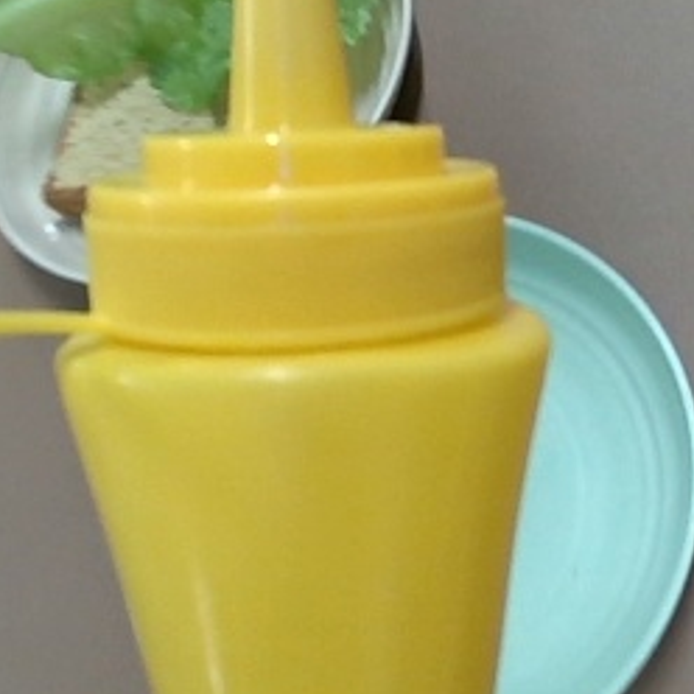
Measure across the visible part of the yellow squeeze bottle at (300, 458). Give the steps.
Real span: about 4.0 cm
Endpoints: (75, 427), (518, 488)
Span in pixels = sqrt((518 - 75)^2 + (488 - 427)^2) = 447 px
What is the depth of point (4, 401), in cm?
44.3
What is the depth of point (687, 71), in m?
0.389
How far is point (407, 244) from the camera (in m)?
0.087
